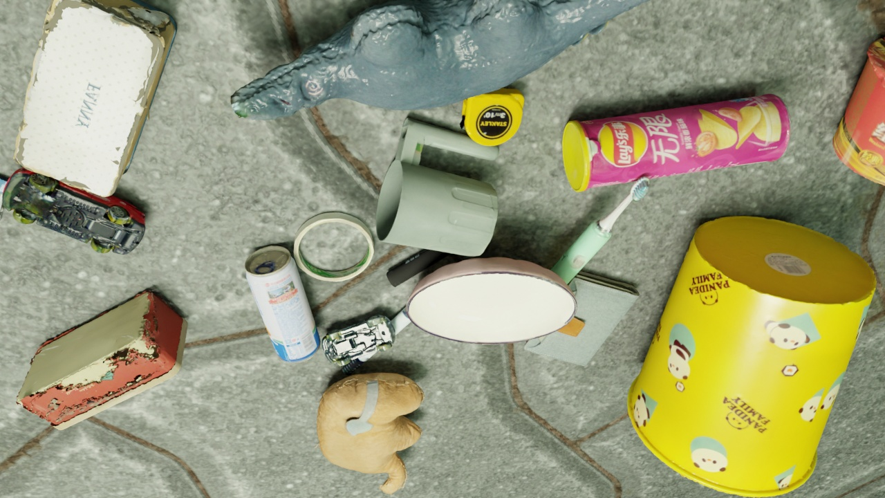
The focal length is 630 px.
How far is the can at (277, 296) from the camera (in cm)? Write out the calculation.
Edges: (263, 246), (301, 360)
Real span across the view ≈ 13.3 cm
Span in the image = √((301 − 263)² + (360 − 246)²) = 120 px
Depth = focal length × real span ÷ span in the image = 630 × 13.3 ÷ 120 = 69.8 cm
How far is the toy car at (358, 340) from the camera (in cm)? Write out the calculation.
Edges: (324, 354), (393, 328)
Real span across the view ≈ 8.8 cm
Span in the image = √((393 − 324)² + (354 − 328)²) = 74 px
Depth = focal length × real span ÷ span in the image = 630 × 8.8 ÷ 74 = 74.9 cm
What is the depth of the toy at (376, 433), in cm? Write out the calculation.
Edges: (384, 372), (384, 493)
Real span across the view ≈ 16.1 cm
Span in the image = 493 − 372 = 121 px
Depth = focal length × real span ÷ span in the image = 630 × 16.1 ÷ 121 = 83.8 cm
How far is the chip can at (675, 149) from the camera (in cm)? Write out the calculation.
Edges: (563, 158), (790, 126)
Real span across the view ≈ 23.2 cm
Span in the image = √((790 − 563)² + (158 − 126)²) = 229 px
Depth = focal length × real span ÷ span in the image = 630 × 23.2 ÷ 229 = 63.8 cm
